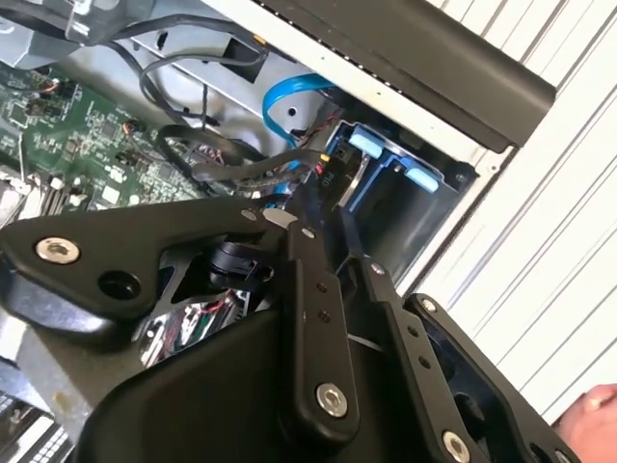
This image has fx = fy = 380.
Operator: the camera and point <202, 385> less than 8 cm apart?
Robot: Yes.
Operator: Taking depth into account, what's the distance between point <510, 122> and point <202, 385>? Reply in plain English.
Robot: It's about 16.2 cm.
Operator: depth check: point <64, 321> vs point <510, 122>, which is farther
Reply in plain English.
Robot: It would be point <510, 122>.
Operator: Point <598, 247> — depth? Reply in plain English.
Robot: Point <598, 247> sits about 33.9 cm away.
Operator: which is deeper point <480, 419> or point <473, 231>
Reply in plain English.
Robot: Point <473, 231>, it's more distant.
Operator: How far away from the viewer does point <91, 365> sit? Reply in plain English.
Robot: Depth: 6.4 cm.
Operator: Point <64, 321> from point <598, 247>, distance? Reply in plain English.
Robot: They're about 40.9 cm apart.
